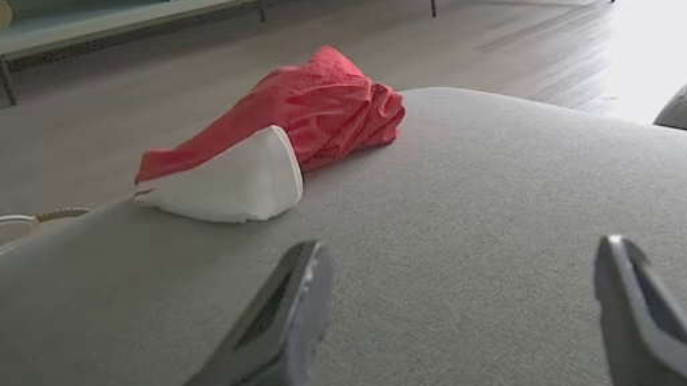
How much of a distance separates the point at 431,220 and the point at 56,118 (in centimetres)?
175.7

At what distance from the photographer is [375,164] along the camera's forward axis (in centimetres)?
50.2

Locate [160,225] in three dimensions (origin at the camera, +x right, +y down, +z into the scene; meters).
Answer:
(-0.121, 0.022, 0.474)

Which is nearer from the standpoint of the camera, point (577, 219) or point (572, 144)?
point (577, 219)

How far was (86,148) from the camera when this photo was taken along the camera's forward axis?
67.51 inches

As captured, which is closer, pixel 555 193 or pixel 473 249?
pixel 473 249

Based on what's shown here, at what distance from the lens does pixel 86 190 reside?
1.490 metres

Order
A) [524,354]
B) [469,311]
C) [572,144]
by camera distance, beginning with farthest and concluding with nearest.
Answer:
1. [572,144]
2. [469,311]
3. [524,354]

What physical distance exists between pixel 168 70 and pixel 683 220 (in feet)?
6.848

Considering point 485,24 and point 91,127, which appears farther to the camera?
point 485,24

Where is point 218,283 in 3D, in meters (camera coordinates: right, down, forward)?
(-0.070, 0.052, 0.399)

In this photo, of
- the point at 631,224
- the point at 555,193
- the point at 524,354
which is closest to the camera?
the point at 524,354

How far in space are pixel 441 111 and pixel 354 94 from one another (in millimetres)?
113

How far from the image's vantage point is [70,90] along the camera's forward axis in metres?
2.173

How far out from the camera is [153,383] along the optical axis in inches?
13.61

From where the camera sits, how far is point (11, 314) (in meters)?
0.435

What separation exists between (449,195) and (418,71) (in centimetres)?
158.8

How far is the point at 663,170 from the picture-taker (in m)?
0.429

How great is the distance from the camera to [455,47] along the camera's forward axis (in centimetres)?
216.8

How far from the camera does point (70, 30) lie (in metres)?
2.130

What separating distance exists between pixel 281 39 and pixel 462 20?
2.180 ft

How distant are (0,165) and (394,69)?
1.052 m

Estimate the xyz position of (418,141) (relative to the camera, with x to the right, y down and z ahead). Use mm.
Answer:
(61, -42, 533)
